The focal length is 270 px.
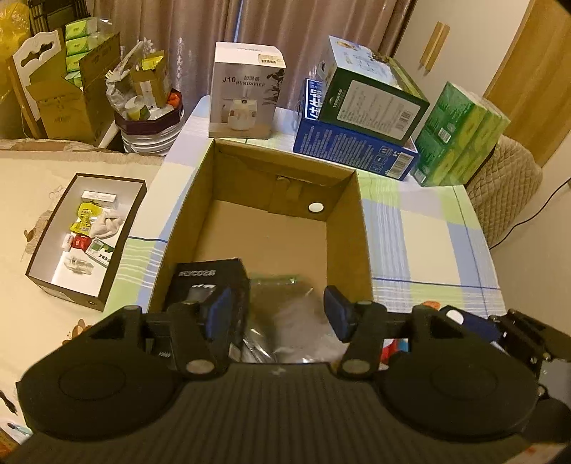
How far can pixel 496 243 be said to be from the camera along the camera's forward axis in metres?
0.908

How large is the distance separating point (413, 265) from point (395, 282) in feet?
0.206

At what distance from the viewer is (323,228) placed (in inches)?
18.12

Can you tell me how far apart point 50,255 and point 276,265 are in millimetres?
613

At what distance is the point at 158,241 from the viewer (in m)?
0.382

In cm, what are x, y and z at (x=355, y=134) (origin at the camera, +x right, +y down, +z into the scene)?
(15.7, -18.9, 50.9)

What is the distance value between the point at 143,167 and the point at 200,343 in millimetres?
881

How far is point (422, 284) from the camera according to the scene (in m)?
0.440

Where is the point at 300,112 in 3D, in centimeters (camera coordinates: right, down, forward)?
(4.8, -24.9, 54.8)

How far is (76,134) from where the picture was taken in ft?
2.641

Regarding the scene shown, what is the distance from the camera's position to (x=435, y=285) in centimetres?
44.4

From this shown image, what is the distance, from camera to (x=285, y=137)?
1.935 ft

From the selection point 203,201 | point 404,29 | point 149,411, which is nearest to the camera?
point 149,411

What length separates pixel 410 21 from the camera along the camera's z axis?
916mm

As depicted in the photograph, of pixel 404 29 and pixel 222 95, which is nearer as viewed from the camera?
pixel 222 95

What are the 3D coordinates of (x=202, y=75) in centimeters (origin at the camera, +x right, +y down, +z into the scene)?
(-45.3, -89.1, 134.8)

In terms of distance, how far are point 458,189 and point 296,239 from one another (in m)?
0.561

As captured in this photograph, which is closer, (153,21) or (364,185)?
(364,185)

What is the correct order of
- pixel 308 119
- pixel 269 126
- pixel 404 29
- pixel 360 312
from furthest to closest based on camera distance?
pixel 404 29, pixel 269 126, pixel 308 119, pixel 360 312

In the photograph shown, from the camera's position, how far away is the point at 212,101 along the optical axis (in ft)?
1.532

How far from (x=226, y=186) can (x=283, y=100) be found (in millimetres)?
1229

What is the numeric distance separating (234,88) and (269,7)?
41.38 inches

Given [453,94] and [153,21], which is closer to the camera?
[453,94]
